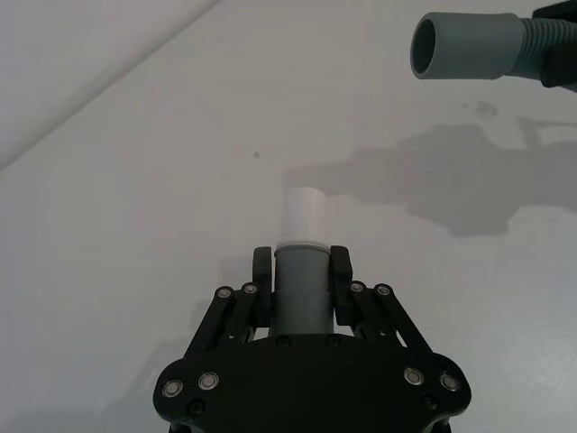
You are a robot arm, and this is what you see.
Q: How far apart, point to point, are the spot at pixel (407, 124) and the smooth grey cuff @ (301, 297)? No need to be exact. Don't use digits.
A: Twenty centimetres
Q: In this photo, does the smooth grey cuff @ (301, 297) lie less than 6 centimetres from the point the shot was taken from?
A: No
Q: Is it the spot at pixel (407, 124) or the spot at pixel (120, 230) that's closer to the camera?
A: The spot at pixel (120, 230)
Q: Identify whichever of the spot at pixel (348, 355) and the spot at pixel (238, 42) lies farther from the camera.
A: The spot at pixel (238, 42)
Q: Next, the distance between the spot at pixel (370, 413) and the spot at pixel (120, 230). No need to be exact. Don't use digits.
A: Nineteen centimetres
Q: Checking: how far is the spot at pixel (100, 126) from my camera right now? No need to be exact. Don't use digits.
A: Twenty-seven centimetres
Q: Could you estimate how far the spot at pixel (188, 234) is from the camera? No need to be exact. Don't use digits.
A: Twenty-three centimetres
